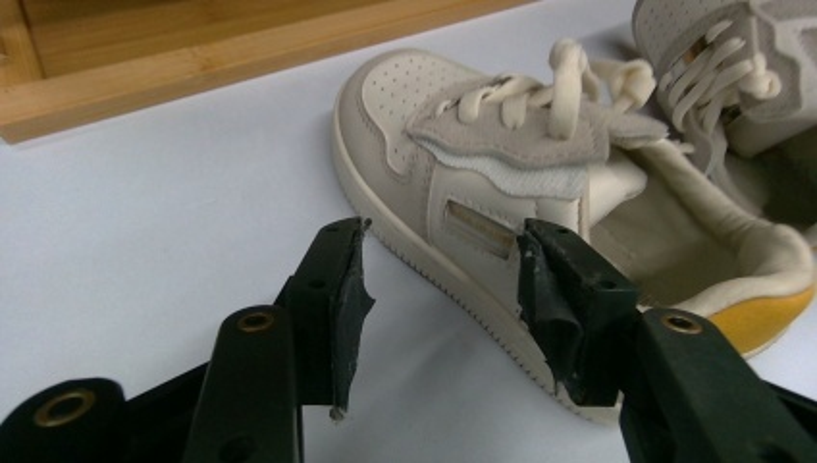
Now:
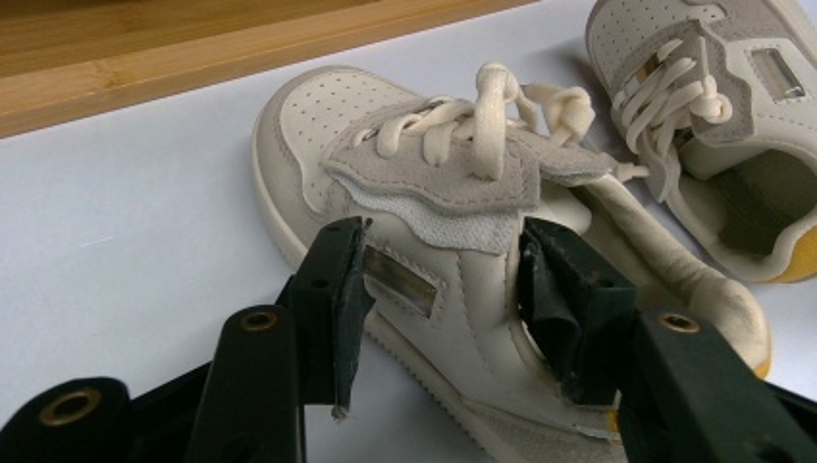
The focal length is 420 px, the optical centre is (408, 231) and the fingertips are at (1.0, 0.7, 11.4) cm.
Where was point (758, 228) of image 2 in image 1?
[801, 202]
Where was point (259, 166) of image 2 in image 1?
[341, 137]
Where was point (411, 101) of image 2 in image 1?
[477, 79]
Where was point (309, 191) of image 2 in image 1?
[393, 156]
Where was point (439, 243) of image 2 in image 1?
[518, 193]
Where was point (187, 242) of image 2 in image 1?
[275, 205]
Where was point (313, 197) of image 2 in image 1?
[396, 161]
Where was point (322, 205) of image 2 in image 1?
[406, 167]
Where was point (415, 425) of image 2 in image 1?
[472, 363]
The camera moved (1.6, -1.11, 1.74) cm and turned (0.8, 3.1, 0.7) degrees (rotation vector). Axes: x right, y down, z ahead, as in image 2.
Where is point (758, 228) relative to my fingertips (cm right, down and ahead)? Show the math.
Match in image 1: (801, 202)
Lens distortion: small
With the camera's turn undone = (801, 202) rotated by (-0.8, -3.1, -0.7) degrees = (760, 205)
Shift in y = 205 - 228 = -23 px
Pixels from centre = 205 - 231 = -26 px
Depth = (focal length * move down - pixels from centre * move ahead) / shift = (420 * (-1.11) - (-26) * 1.74) / (-23) = (-466.2 - (-45.24)) / (-23) = -420.96 / (-23) = 18.3 cm
Right of the camera: about 15.4 cm
Down from the camera: about -0.1 cm
From the fingertips = (right, down, depth) - fingertips = (15.4, -0.1, 18.3) - (1.0, 0.7, 11.4) = (14.4, -0.8, 6.9) cm
Would the fingertips close on that exact spot? no
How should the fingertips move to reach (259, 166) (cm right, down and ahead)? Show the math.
Match in image 1: (341, 137)
Lens distortion: small
With the camera's turn undone = (341, 137) rotated by (-0.8, -3.1, -0.7) degrees = (317, 143)
Shift in x = 317 - 259 = 58 px
Pixels from centre = 317 - 408 = -91 px
Depth = (focal length * move right - pixels from centre * move ahead) / shift = (420 * 1.6 - (-91) * 1.74) / 58 = (672 - (-158.34)) / 58 = 830.34 / 58 = 14.3 cm
Right of the camera = (x - centre x) * depth / focal length = (259 - 408) * 14.3 / 420 = -5.1 cm
Down from the camera = (y - centre y) * depth / focal length = (166 - 231) * 14.3 / 420 = -2.2 cm
From the fingertips = (right, down, depth) - fingertips = (-5.1, -2.2, 14.3) - (1.0, 0.7, 11.4) = (-6.1, -2.9, 2.9) cm
Would the fingertips close on that exact spot? no
